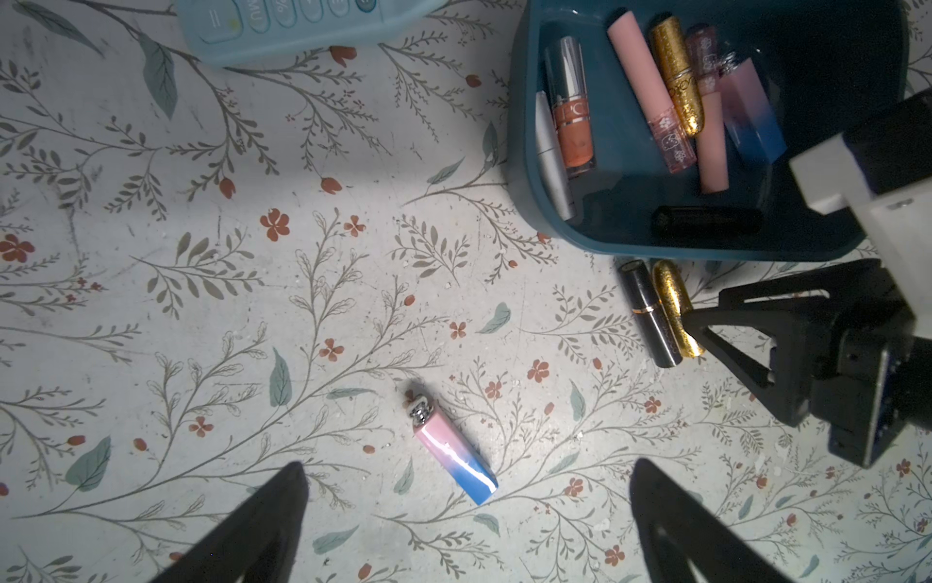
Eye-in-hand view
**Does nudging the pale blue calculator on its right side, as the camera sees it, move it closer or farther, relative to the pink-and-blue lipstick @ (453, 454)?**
Farther.

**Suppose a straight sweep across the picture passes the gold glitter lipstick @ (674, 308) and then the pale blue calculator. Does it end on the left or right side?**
Left.

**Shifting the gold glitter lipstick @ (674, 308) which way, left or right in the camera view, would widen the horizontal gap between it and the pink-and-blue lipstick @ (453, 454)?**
Right.

